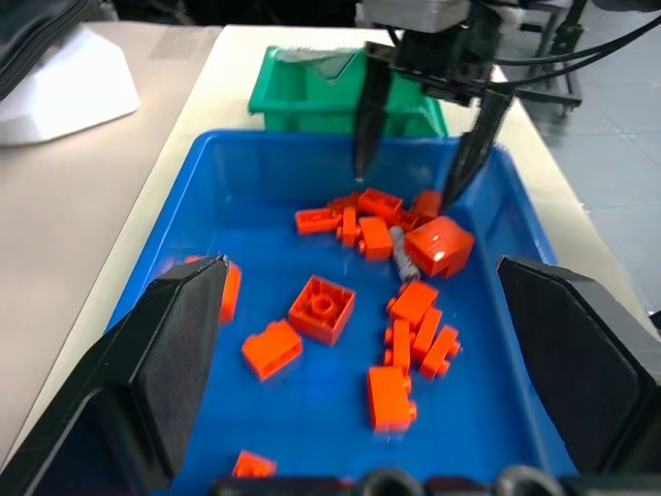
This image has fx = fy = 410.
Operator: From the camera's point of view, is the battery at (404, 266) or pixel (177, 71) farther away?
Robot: pixel (177, 71)
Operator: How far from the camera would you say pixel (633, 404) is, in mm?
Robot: 58
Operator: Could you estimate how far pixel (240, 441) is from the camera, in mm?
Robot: 207
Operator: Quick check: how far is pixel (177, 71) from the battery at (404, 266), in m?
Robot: 0.403
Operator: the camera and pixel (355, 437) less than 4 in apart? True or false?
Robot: False.
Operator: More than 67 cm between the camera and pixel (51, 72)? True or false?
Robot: False.
